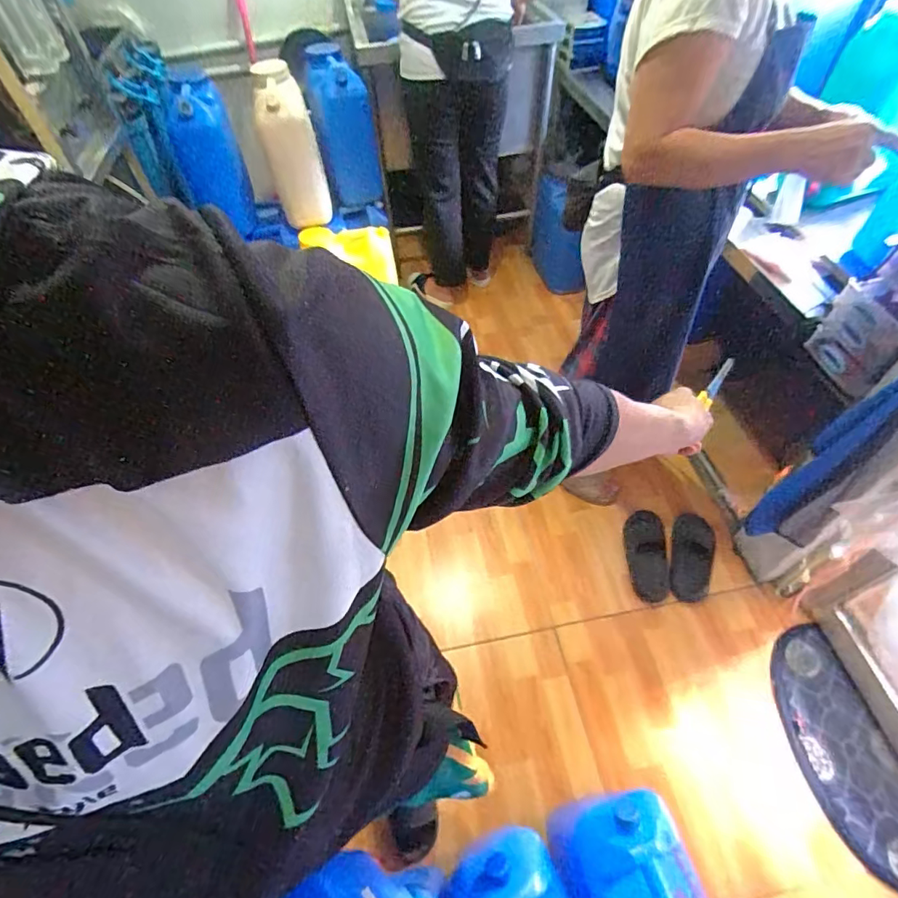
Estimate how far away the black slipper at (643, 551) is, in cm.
138.4
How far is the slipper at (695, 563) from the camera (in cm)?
133.9
